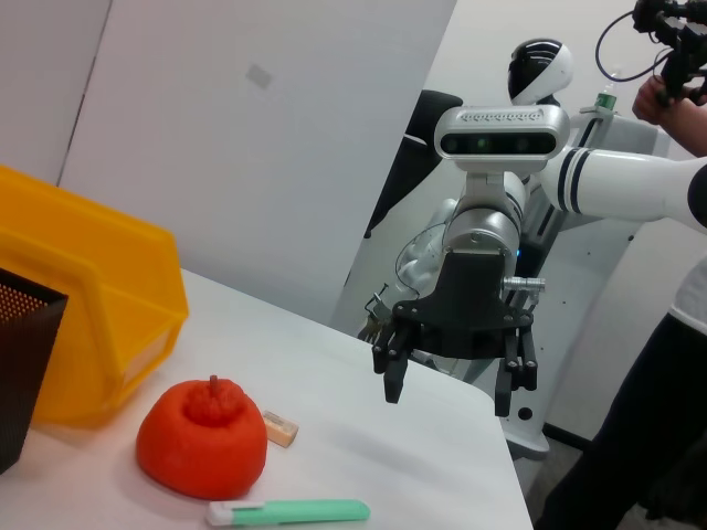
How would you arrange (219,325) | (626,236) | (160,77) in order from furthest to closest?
1. (626,236)
2. (160,77)
3. (219,325)

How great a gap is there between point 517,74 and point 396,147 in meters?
1.352

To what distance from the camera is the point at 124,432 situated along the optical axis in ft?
1.569

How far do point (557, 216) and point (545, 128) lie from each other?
5.239 ft

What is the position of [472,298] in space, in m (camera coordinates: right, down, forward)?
(0.098, 0.024, 0.527)

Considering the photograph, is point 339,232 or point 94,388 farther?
point 339,232

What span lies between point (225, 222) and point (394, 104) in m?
0.275

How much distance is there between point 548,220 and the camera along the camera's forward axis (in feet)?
6.681

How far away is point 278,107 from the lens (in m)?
0.879

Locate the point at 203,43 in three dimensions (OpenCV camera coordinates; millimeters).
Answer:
(-181, -285, 859)

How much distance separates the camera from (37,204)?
21.22 inches

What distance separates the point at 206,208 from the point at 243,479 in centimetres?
53.0

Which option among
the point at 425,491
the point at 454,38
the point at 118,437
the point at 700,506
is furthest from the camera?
the point at 454,38

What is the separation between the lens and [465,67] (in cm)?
267.9

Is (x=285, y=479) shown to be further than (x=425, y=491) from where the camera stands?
No

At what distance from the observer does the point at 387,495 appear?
0.530 meters

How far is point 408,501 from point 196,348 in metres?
0.254

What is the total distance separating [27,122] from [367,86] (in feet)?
1.332

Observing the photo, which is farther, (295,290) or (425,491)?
(295,290)

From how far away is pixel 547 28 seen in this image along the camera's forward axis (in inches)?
103.89

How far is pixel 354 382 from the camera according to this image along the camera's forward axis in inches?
28.37

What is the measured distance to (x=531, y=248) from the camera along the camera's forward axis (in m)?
2.034

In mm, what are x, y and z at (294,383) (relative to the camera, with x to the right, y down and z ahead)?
(-51, 115, 662)
